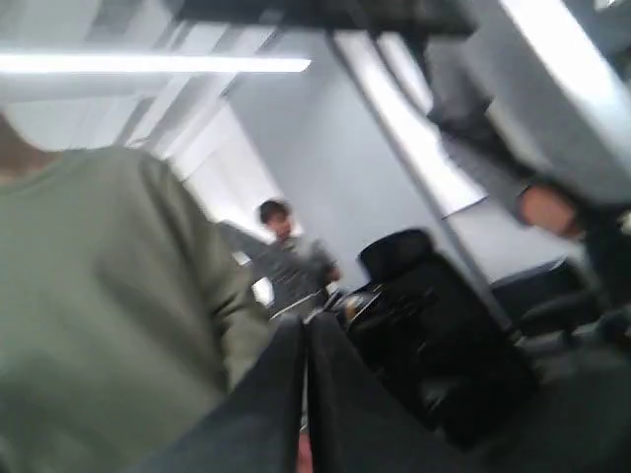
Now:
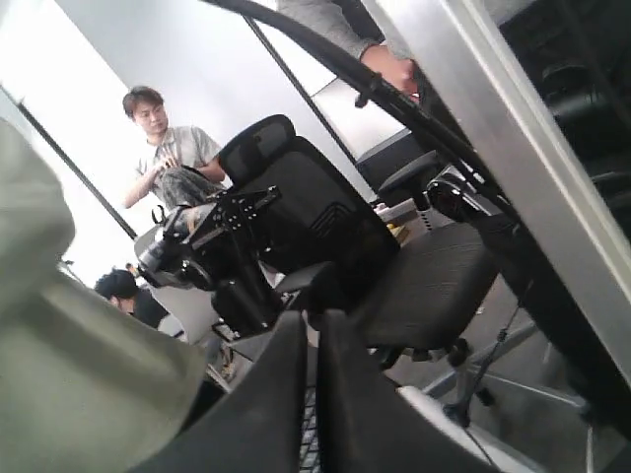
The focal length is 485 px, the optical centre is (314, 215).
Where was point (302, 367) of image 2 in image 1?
on the gripper
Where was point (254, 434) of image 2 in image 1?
on the gripper
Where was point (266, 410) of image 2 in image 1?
on the gripper
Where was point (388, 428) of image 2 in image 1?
on the gripper
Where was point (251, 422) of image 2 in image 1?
on the gripper
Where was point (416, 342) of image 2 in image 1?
out of view
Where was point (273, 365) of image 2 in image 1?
on the gripper
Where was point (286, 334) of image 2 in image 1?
on the gripper
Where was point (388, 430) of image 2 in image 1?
on the gripper
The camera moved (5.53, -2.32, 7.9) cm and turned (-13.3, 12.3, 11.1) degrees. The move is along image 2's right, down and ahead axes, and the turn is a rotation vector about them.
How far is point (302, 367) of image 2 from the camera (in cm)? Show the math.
In image 1: it moves with the camera, so can't triangulate
Estimated depth ≈ 9.0 cm
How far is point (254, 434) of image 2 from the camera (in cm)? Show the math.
In image 1: it moves with the camera, so can't triangulate
Estimated depth ≈ 6.8 cm
